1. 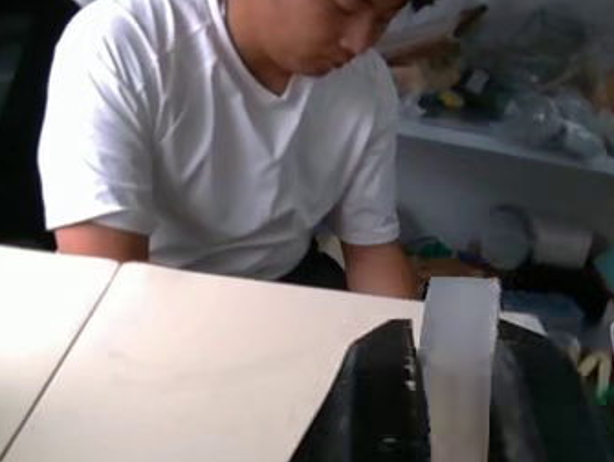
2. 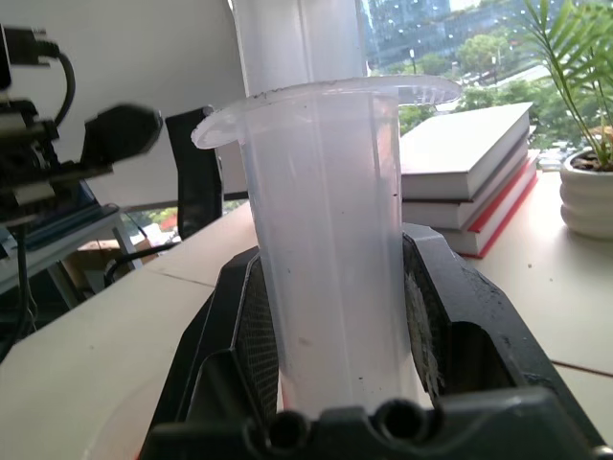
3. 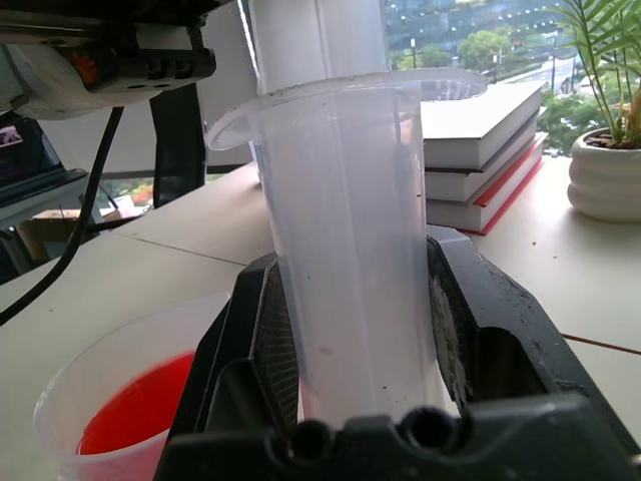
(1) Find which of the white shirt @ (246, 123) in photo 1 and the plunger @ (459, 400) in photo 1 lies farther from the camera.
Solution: The white shirt, I'd say.
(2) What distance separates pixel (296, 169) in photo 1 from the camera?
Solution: Its depth is about 95.1 cm.
